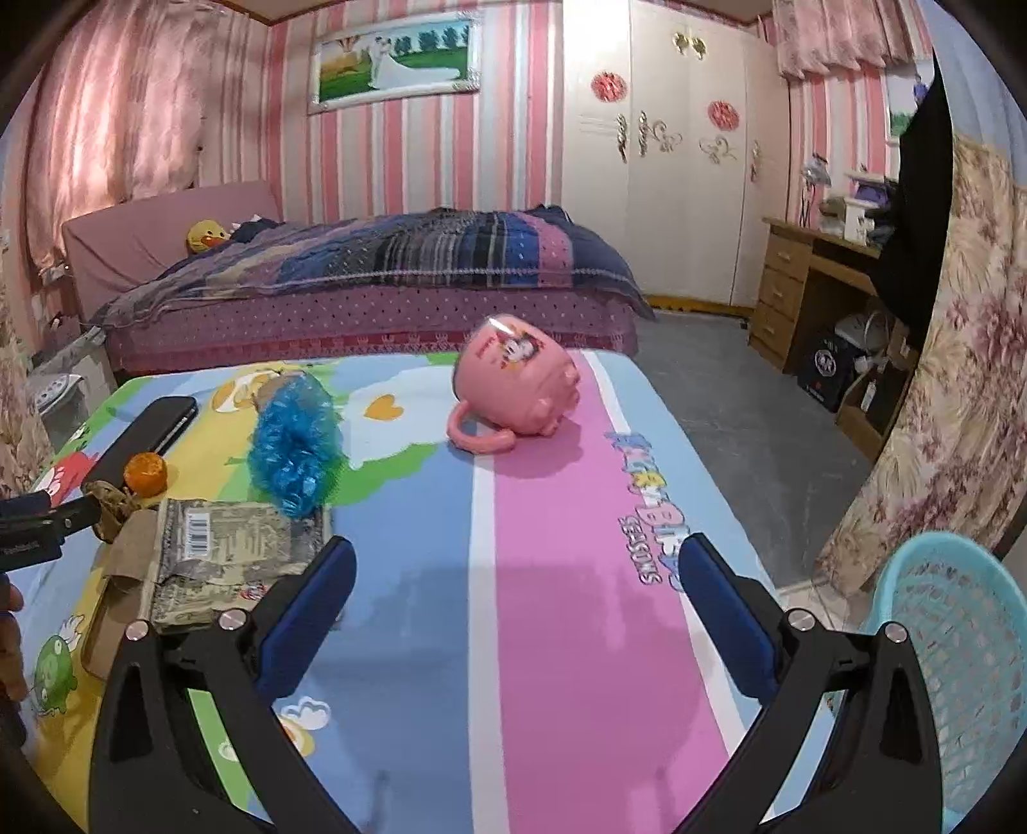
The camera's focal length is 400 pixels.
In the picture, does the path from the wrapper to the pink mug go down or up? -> Up.
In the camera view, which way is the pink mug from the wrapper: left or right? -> Right.
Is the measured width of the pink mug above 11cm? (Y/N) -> N.
